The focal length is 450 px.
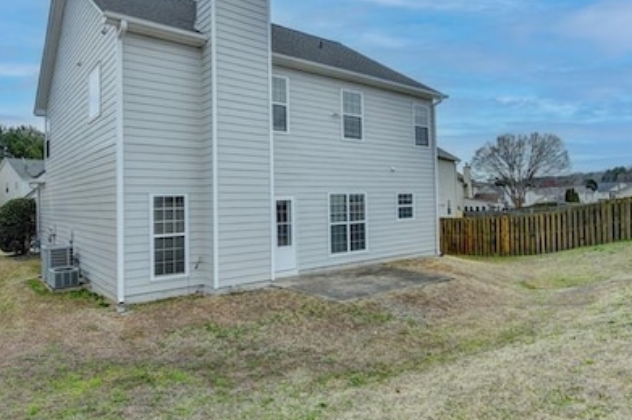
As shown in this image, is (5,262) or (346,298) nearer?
(346,298)

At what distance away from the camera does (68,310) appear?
8.31 metres

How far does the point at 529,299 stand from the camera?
9064mm

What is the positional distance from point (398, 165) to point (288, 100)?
429 centimetres

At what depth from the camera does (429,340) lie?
6687mm

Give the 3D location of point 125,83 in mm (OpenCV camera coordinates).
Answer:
(-3557, -2377, 8380)

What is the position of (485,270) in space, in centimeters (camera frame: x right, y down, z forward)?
(459, 162, 1237)

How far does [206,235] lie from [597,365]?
6898 mm

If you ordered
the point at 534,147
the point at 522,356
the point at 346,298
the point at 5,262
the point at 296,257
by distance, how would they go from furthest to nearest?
the point at 534,147
the point at 5,262
the point at 296,257
the point at 346,298
the point at 522,356

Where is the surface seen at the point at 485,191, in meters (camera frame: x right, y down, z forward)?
(27.45, -3.12, 73.49)

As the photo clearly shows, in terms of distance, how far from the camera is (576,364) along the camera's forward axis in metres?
4.92

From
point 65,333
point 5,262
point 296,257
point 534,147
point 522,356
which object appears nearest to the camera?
point 522,356

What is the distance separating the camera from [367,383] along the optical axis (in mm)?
4992

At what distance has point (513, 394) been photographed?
426cm

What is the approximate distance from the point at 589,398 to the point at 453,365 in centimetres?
158

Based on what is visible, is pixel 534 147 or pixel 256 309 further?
pixel 534 147

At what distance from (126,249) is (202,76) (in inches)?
149

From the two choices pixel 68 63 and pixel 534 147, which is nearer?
pixel 68 63

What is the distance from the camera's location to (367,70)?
13.5m

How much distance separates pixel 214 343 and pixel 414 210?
885 cm

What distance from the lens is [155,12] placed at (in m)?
9.58

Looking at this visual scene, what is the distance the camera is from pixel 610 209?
620 inches

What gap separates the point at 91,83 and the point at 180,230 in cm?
394
